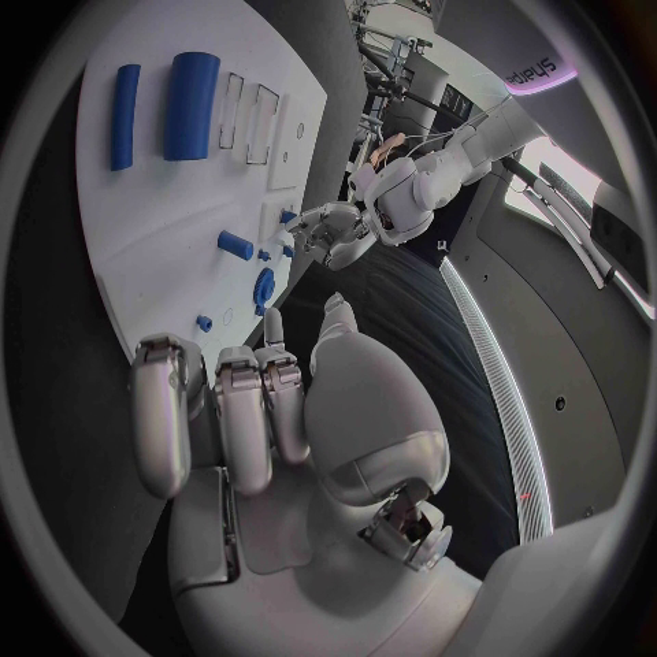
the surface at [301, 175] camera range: 0.286 m
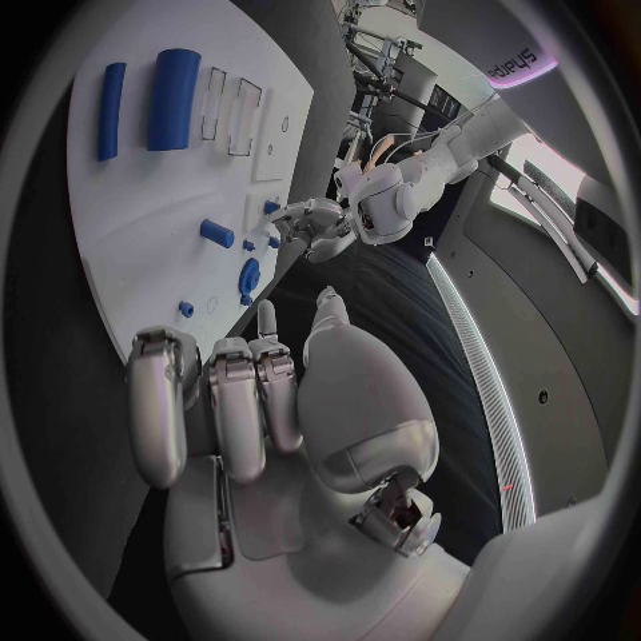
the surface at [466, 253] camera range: 1.893 m
